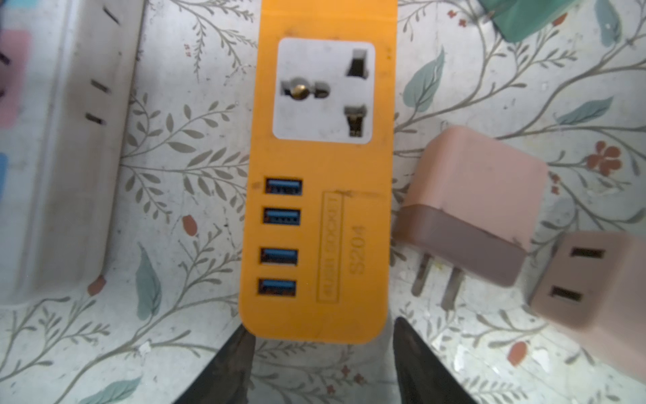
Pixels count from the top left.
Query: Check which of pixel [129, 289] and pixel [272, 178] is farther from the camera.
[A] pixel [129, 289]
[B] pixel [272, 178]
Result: [A]
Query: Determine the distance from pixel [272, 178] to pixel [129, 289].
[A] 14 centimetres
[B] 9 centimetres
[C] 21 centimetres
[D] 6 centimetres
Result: [B]
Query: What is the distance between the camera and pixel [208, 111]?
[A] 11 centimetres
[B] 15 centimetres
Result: [A]
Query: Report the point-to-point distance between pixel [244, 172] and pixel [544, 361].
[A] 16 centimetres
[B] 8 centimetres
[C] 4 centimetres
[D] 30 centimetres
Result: [A]
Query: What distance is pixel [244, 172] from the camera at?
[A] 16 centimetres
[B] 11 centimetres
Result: [B]
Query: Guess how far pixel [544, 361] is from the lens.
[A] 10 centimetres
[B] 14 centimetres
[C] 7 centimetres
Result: [A]
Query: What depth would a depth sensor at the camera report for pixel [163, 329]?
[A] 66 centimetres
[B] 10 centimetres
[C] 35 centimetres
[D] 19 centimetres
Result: [B]
